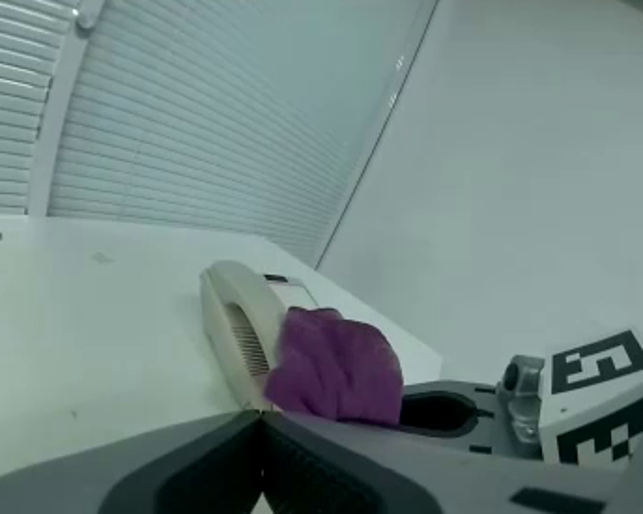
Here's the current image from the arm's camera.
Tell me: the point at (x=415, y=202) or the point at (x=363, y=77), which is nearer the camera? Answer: The point at (x=363, y=77) is closer to the camera.
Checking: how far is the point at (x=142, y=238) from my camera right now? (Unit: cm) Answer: Roughly 47.2 centimeters from the viewpoint.
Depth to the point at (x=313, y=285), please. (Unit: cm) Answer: About 68.7 centimeters from the camera.
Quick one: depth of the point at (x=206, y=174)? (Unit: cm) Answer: It's roughly 63.5 centimeters from the lens.
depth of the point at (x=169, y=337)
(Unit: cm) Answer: The point at (x=169, y=337) sits about 27.5 centimeters away.
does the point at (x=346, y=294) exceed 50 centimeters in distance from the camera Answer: Yes.
